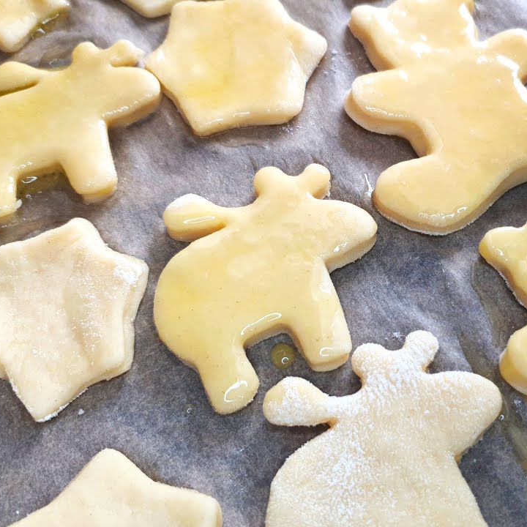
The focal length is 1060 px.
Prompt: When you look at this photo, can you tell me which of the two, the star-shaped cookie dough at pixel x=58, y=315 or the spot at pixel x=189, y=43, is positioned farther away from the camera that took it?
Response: When the star-shaped cookie dough at pixel x=58, y=315 and the spot at pixel x=189, y=43 are compared by camera distance, the farther is the spot at pixel x=189, y=43.

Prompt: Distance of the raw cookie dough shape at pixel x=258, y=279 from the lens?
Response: From the lens, the raw cookie dough shape at pixel x=258, y=279 is about 25.6 centimetres away.

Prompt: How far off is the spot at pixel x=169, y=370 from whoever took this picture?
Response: The z-distance from the camera to the spot at pixel x=169, y=370 is 25.4 centimetres.

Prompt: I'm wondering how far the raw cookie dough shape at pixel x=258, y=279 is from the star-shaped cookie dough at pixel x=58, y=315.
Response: The distance from the star-shaped cookie dough at pixel x=58, y=315 to the raw cookie dough shape at pixel x=258, y=279 is 4.9 centimetres.

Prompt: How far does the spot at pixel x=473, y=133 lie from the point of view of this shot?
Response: From the lens, the spot at pixel x=473, y=133 is about 27.8 centimetres away.

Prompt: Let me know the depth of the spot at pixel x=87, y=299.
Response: From the lens, the spot at pixel x=87, y=299 is about 25.7 centimetres away.

